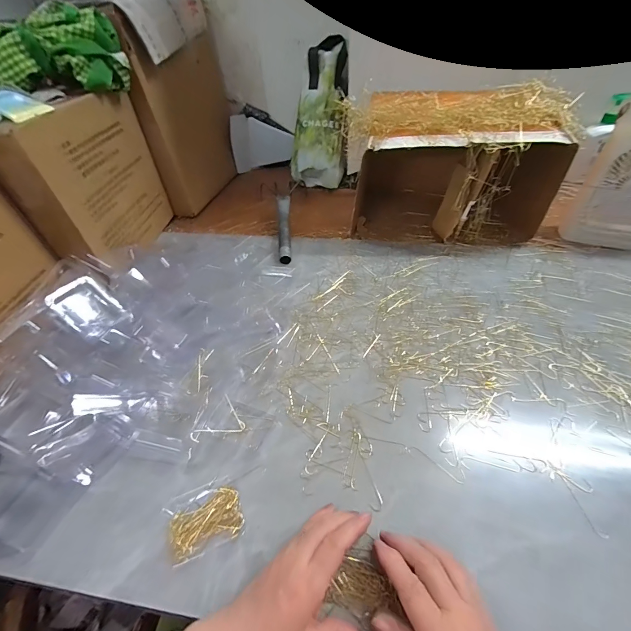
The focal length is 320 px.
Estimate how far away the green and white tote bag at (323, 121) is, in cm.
78.3
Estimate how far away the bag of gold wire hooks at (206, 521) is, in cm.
33.1
